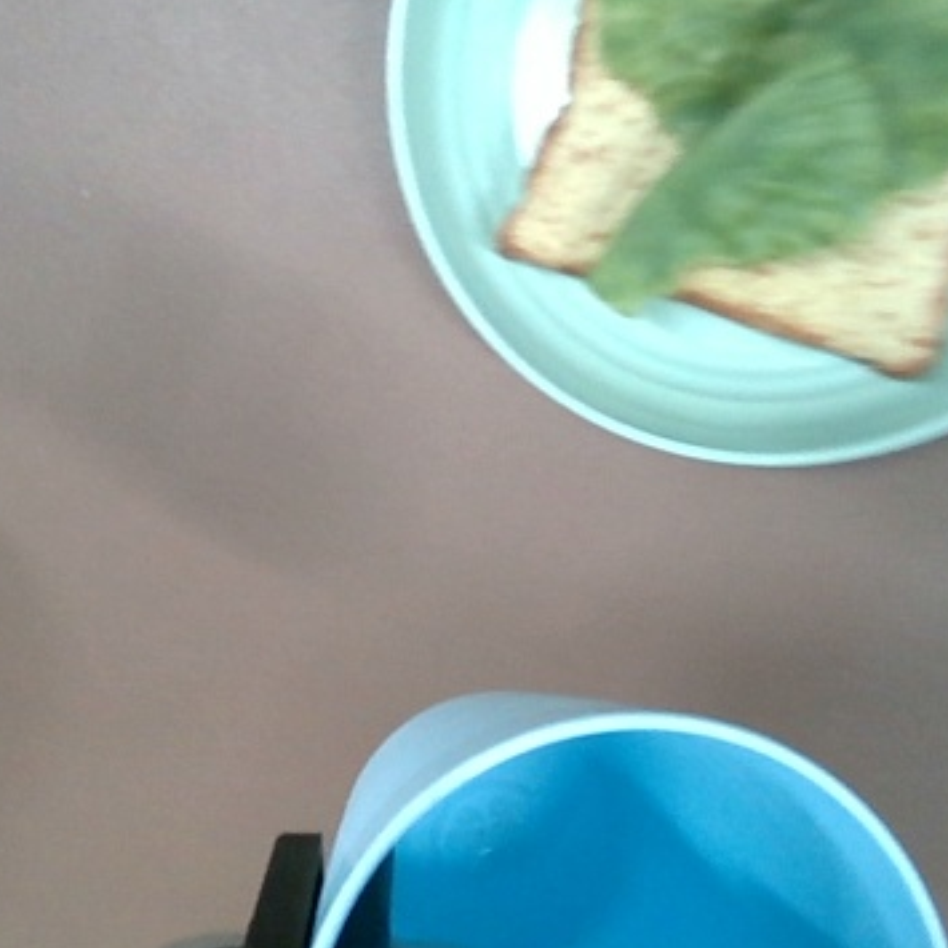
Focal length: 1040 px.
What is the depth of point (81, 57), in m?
0.312
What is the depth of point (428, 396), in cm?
31.6
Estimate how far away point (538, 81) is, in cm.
27.3
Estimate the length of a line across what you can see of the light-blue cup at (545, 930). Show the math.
Real span ≈ 7.9 cm
Edge pixels: (316, 930), (941, 930)
Span in the image = 941 − 316 = 625 px
